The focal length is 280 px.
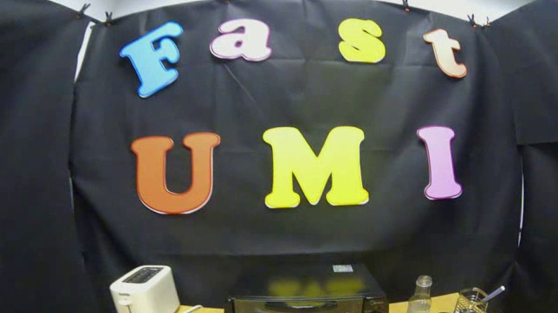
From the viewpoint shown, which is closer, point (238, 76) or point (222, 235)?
point (222, 235)

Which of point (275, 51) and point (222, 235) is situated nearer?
point (222, 235)

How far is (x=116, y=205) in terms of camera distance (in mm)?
781

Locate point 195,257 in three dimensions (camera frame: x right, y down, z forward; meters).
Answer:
(-0.263, 0.348, 0.775)

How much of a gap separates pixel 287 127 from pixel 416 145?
17.47 inches

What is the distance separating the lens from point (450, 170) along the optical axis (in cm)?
83.9

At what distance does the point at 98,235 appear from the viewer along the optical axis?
76.6 centimetres

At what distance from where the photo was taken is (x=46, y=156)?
635mm

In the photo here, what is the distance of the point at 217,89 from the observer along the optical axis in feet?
2.987

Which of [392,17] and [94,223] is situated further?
[392,17]

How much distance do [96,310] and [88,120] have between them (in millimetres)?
774

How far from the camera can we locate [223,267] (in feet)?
2.532

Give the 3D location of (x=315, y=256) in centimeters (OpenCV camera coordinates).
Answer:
(11.5, 34.4, 78.9)

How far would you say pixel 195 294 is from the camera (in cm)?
74.5

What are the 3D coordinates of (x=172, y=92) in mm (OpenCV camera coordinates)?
(-365, -266, 903)

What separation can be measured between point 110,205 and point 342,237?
76.2cm

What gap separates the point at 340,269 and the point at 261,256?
0.946ft

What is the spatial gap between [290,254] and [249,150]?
15.42 inches

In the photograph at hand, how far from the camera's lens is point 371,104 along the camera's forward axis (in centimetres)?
90.0

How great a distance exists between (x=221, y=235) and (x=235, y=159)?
0.272 m

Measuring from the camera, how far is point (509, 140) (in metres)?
0.804
